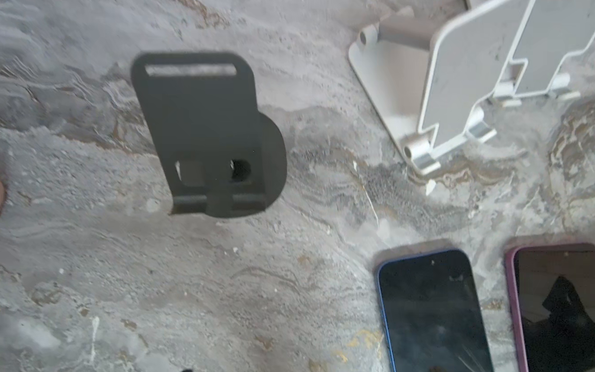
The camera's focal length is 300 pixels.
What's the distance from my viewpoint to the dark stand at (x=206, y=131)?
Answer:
about 6.4 inches
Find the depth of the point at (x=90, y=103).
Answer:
about 9.9 inches
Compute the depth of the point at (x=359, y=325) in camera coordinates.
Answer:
about 8.4 inches
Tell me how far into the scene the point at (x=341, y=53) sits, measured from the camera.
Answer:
about 10.3 inches
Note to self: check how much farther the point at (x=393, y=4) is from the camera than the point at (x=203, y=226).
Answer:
about 1.7 inches
